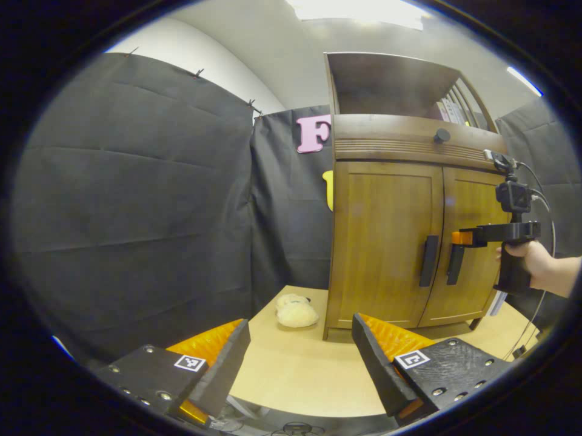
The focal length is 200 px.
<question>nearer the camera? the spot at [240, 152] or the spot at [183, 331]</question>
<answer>spot at [183, 331]</answer>
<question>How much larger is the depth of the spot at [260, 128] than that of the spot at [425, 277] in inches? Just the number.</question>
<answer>36.2</answer>
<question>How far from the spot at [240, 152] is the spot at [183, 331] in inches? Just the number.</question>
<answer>49.7</answer>
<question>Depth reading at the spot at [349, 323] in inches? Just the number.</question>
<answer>18.3</answer>
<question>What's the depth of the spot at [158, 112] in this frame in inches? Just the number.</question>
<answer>24.6</answer>
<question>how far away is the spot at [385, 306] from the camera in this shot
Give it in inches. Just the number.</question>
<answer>17.0</answer>
